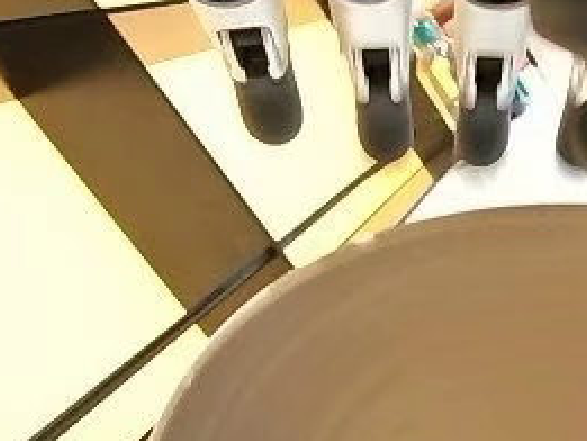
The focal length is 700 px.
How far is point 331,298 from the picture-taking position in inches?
6.57

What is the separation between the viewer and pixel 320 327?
0.541ft

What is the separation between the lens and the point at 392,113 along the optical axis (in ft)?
0.550

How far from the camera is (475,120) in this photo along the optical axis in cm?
16.4

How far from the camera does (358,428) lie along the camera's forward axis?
0.159m

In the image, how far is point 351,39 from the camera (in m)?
0.166

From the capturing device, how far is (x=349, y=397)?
16.1cm
